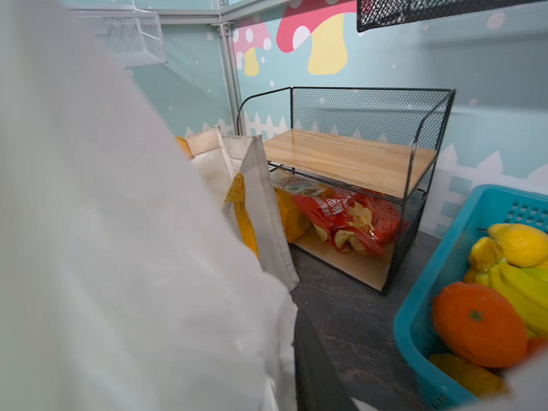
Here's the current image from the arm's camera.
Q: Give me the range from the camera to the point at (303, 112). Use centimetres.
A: The range from the camera to the point at (303, 112) is 61 cm.
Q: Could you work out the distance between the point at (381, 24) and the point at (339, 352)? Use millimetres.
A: The point at (381, 24) and the point at (339, 352) are 378 mm apart.
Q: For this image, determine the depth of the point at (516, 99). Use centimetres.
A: The distance between the lens and the point at (516, 99) is 33 cm.
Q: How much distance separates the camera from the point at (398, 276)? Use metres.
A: Measured from the camera, the point at (398, 276) is 0.38 m away.
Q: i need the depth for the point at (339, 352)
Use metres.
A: From where the picture was taken, the point at (339, 352) is about 0.30 m away.
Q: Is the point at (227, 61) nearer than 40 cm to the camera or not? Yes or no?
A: no
